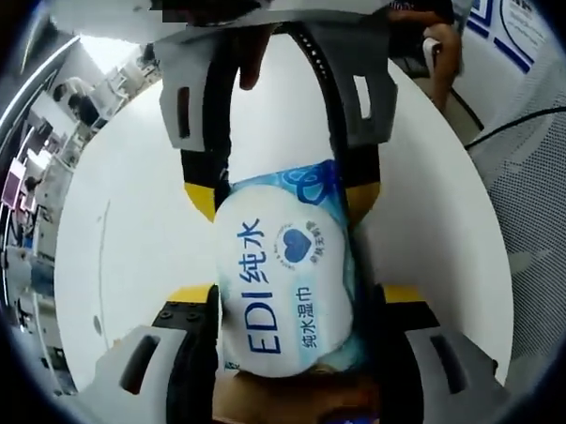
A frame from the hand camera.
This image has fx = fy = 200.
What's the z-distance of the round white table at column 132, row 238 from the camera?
The camera is 22 cm from the round white table at column 132, row 238.

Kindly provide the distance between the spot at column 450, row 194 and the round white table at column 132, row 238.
Roughly 38 cm in a straight line.

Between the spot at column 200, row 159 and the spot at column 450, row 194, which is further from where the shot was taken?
The farther one is the spot at column 450, row 194.

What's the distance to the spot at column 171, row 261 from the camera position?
It's roughly 19 cm from the lens.

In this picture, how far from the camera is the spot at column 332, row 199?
The depth is 10 cm.

